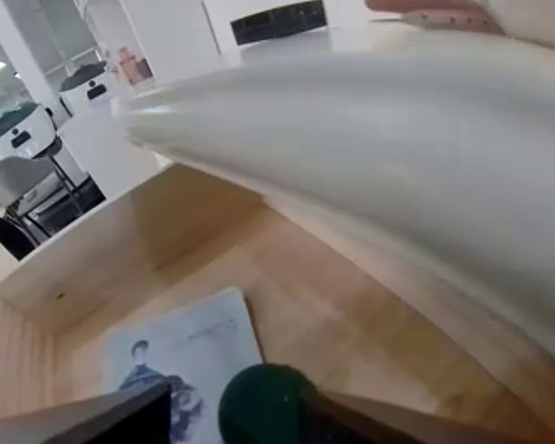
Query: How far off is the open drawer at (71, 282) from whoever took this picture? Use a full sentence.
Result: Seen from the camera, the open drawer at (71, 282) lies at a depth of 16.5 cm.
